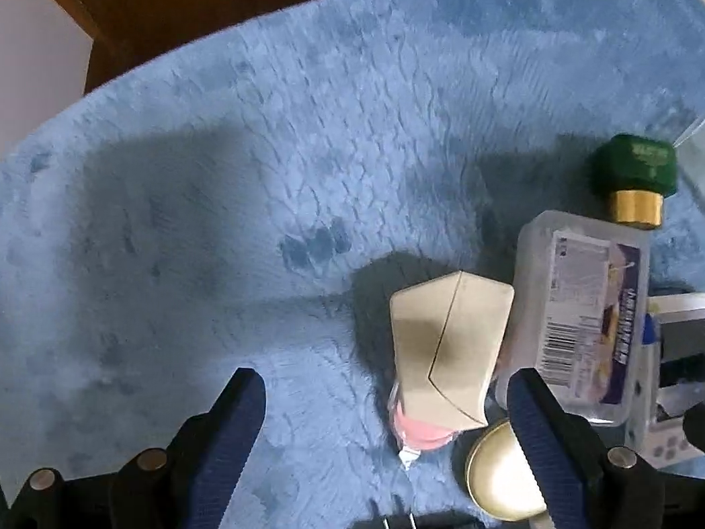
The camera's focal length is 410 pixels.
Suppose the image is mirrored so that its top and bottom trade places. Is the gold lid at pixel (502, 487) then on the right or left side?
right
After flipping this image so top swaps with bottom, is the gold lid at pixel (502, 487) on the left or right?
right
